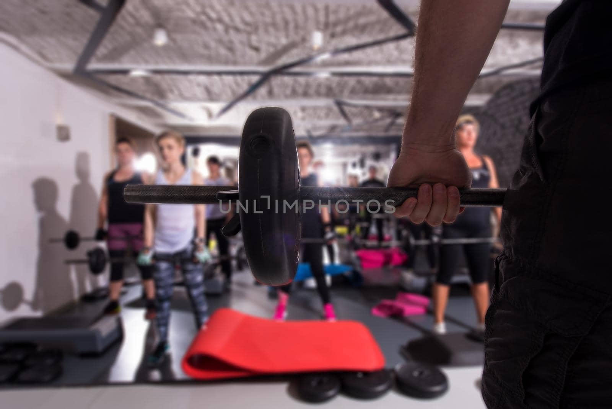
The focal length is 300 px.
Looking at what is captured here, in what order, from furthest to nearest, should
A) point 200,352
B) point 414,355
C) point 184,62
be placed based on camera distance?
point 184,62 → point 414,355 → point 200,352

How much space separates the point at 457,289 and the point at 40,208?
4.49 meters

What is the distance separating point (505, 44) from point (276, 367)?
11.7ft

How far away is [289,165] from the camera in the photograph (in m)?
0.51

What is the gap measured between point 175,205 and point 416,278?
2.69 metres

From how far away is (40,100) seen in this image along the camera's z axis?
9.43 ft

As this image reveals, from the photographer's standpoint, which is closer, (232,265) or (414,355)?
(414,355)

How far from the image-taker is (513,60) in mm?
3385

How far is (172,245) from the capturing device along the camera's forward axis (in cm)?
203

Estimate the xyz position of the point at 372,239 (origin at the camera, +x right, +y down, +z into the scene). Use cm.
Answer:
(159, 83, 705)

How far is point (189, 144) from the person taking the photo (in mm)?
7879

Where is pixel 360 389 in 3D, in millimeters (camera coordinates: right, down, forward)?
(286, 964, 1545)

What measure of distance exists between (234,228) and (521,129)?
473cm

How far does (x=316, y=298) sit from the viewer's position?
332 centimetres

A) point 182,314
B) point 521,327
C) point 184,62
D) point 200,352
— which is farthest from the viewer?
point 184,62

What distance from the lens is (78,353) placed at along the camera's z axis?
2092 mm

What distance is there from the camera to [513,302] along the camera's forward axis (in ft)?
1.49

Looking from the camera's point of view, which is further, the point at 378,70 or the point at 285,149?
the point at 378,70

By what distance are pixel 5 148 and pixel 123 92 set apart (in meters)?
1.98

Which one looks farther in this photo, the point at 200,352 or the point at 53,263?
the point at 53,263

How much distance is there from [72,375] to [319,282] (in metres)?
1.81

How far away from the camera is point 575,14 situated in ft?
1.50

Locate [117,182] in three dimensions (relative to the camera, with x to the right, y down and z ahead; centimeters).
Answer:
(-176, -21, 278)
